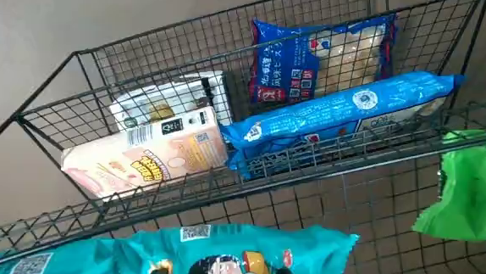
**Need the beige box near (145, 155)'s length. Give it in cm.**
15.4

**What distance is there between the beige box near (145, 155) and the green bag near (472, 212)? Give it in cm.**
26.6

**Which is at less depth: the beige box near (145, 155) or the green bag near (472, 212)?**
green bag

